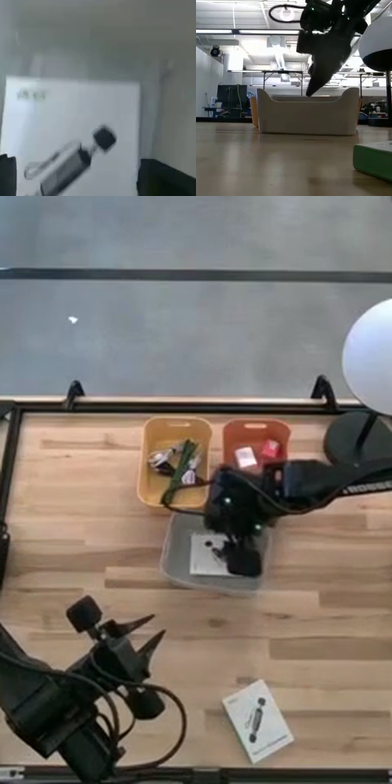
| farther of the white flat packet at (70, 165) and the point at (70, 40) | The point at (70, 40) |
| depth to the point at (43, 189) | 16 centimeters |
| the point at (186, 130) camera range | 16 centimeters |
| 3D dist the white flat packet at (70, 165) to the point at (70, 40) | 9 centimeters |
